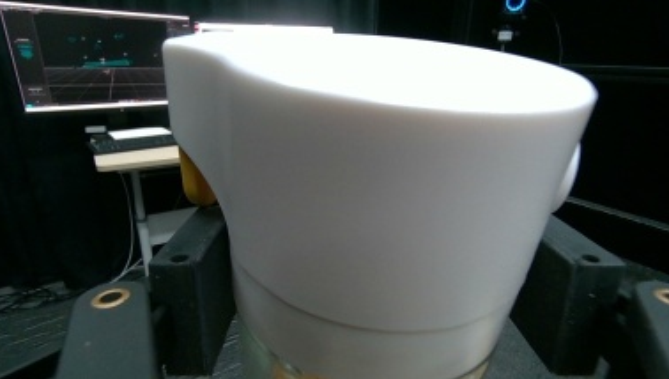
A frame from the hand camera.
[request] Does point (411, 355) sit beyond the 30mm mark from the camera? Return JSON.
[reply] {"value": true}
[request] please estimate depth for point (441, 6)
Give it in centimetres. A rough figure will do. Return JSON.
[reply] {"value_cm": 135}
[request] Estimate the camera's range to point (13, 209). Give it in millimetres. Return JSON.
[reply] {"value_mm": 1434}
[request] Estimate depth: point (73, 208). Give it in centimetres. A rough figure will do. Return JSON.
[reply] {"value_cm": 152}
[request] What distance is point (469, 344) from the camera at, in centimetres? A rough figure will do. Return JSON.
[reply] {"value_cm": 7}
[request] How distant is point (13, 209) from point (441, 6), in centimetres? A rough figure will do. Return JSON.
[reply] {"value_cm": 176}
